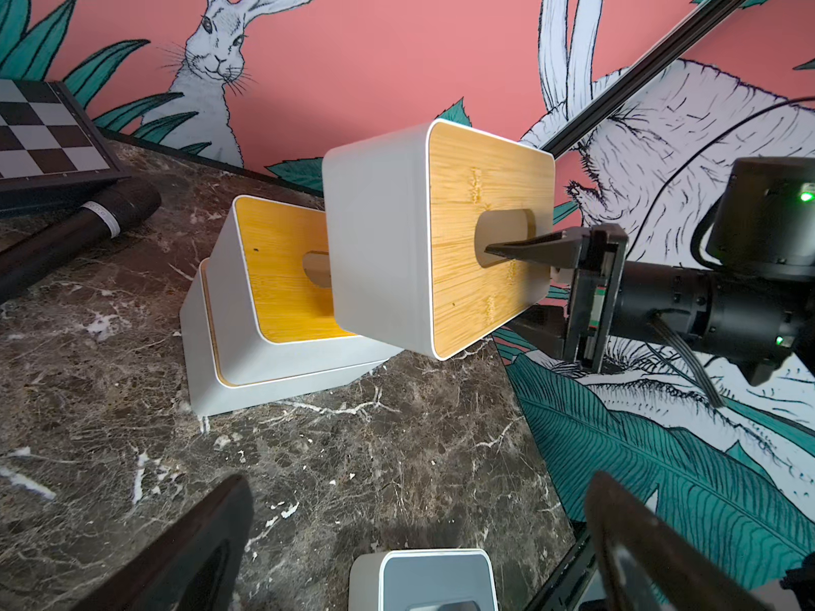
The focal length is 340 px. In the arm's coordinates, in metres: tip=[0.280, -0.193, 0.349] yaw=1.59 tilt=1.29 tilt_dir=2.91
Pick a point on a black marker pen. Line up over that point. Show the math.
Black marker pen: pixel (40, 253)
Where the gripper would land: (150, 577)
Gap right in the picture ≈ -0.189 m
Gap up in the picture ≈ 0.209 m
Picture right, in the arm's axes = (cos(yaw), sin(yaw)) = (cos(1.59), sin(1.59)) = (-0.019, 1.000)
Picture up, in the arm's axes = (-sin(yaw), cos(yaw)) = (-1.000, -0.019)
Move = gap right * picture right + gap up * picture up = -0.189 * (-0.019, 1.000) + 0.209 * (-1.000, -0.019) = (-0.205, -0.193) m
Goal = tip + move = (0.280, -0.193) + (-0.205, -0.193) = (0.075, -0.386) m
Length of the move = sqrt((-0.205)^2 + (-0.193)^2) = 0.282 m
Lined up already (within 0.02 m)? 0.282 >= 0.02, so no
